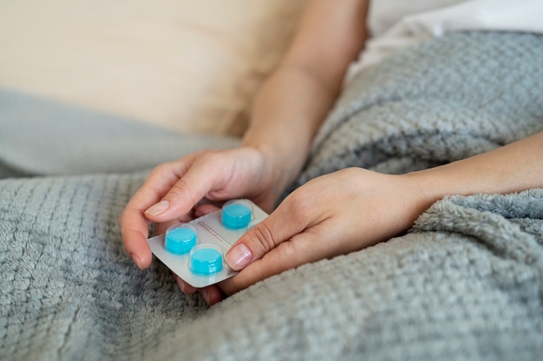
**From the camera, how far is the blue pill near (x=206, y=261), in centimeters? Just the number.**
50.1

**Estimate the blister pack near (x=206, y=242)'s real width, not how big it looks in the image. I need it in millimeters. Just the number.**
42

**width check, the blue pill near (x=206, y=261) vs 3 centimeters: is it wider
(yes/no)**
no

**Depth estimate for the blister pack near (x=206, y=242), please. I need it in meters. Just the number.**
0.534

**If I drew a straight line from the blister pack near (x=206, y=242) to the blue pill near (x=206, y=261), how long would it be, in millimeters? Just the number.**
35

